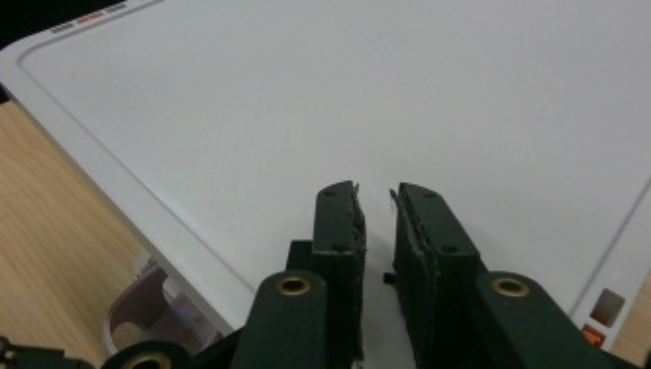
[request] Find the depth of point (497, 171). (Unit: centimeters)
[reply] I'd say 12.9 cm.
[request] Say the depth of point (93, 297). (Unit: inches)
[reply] Its depth is about 11.6 in.
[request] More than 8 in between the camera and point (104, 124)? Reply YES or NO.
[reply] NO.
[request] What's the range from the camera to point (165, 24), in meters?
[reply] Estimated at 0.203 m.
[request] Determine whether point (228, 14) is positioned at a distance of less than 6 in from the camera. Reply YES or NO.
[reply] NO.
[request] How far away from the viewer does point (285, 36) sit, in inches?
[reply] Roughly 7.6 in.
